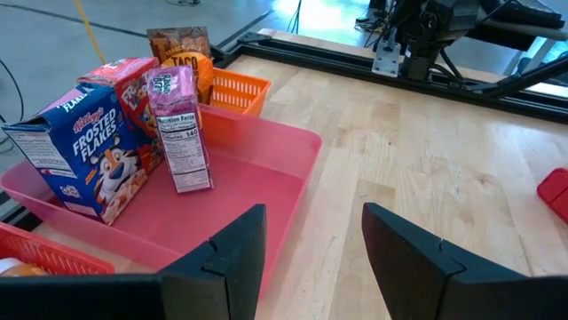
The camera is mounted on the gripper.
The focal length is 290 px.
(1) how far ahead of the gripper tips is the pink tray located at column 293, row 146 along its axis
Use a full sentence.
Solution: The along-axis distance from the fingertips to the pink tray located at column 293, row 146 works out to 23.7 centimetres.
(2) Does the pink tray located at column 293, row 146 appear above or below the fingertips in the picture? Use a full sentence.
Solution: In the picture, the pink tray located at column 293, row 146 is above the fingertips.
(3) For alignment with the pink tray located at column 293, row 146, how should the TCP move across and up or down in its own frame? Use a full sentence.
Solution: Aligning the claw with the pink tray located at column 293, row 146 in the gripper's frame takes 0.3 centimetres to the left and 4.4 centimetres down.
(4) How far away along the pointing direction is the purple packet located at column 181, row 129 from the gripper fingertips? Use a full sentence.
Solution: The approach depth from the fingertips to the purple packet located at column 181, row 129 is about 16.1 centimetres.
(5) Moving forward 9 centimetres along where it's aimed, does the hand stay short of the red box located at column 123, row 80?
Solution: Yes
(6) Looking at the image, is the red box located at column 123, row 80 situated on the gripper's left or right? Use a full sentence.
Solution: For alignment with the red box located at column 123, row 80, the direction of travel is left.
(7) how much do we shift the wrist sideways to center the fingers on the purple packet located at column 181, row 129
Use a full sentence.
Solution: Measured sideways from the fingers, the position of the purple packet located at column 181, row 129 is 10.7 centimetres to the left.
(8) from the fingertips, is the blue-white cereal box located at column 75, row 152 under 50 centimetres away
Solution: Yes
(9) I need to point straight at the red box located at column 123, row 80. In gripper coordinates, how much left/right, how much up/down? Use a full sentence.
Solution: To line the gripper up with the red box located at column 123, row 80 in its own frame, it should move 16.6 centimetres to the left and 3.6 centimetres up.
